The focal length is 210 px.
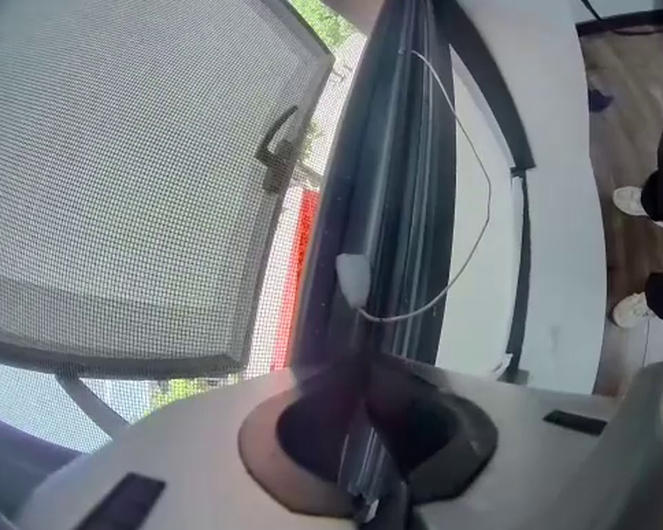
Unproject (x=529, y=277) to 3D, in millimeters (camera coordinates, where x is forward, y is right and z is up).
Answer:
(602, 776, -64)

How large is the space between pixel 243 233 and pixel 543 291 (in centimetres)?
100.0

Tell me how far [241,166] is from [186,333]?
314 mm

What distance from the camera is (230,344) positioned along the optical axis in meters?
0.38

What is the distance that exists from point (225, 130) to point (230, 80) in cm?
11.0

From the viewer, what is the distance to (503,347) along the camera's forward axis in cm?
60.8

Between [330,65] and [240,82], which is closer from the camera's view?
[240,82]

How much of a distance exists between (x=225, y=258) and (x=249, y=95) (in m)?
0.33

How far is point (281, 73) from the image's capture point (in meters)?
0.37

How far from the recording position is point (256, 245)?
0.39 meters

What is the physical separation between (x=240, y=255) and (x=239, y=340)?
159 millimetres

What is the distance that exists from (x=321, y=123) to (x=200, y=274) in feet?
1.37

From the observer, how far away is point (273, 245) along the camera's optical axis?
39.9cm

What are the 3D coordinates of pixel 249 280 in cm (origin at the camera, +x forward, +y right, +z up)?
(38.5, -15.3, -2.9)

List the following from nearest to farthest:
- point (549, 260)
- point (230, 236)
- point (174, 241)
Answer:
point (174, 241) → point (230, 236) → point (549, 260)

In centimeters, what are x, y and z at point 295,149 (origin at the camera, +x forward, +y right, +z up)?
(40.3, -8.2, 24.1)

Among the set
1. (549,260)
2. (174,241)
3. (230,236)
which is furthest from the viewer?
(549,260)

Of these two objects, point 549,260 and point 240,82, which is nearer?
point 240,82

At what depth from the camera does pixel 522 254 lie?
0.64m

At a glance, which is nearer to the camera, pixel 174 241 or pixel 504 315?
pixel 174 241

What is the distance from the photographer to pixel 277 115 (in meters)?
0.40

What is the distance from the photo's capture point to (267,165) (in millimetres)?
385

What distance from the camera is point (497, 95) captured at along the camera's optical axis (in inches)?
16.14
